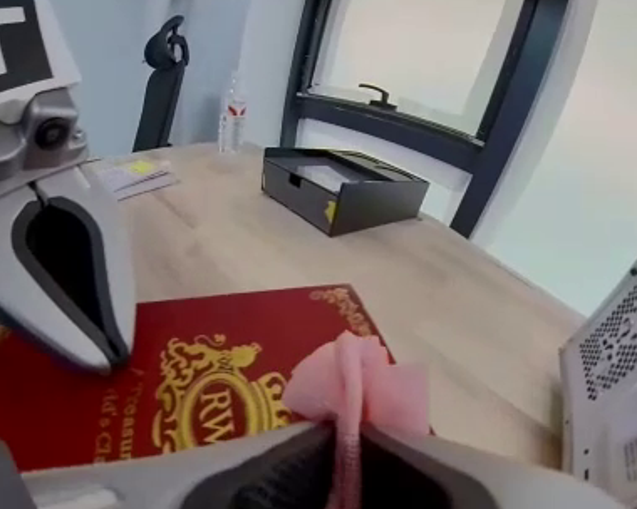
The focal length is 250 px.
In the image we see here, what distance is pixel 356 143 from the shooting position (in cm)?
100.9

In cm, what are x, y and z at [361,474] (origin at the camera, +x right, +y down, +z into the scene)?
(1.6, 9.1, 8.0)

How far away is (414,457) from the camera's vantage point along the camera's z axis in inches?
2.41

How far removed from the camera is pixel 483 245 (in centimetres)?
76.8

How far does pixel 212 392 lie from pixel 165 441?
3.3 centimetres

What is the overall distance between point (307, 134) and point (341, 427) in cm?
127.0

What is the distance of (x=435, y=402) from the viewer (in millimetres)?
165

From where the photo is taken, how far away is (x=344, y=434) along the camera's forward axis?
87 millimetres

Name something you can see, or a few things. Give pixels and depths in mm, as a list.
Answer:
- cloth [357, 372]: 103 mm

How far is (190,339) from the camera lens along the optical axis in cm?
14.0

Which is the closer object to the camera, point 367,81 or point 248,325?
point 248,325

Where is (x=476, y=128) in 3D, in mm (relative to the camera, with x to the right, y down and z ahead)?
(495, -429, 700)

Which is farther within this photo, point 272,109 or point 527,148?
point 272,109

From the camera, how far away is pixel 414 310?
0.258 meters

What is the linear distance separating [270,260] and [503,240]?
792mm

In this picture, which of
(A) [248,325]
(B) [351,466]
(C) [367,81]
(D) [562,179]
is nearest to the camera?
(B) [351,466]

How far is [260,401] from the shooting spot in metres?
0.113

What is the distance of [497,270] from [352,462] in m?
0.438
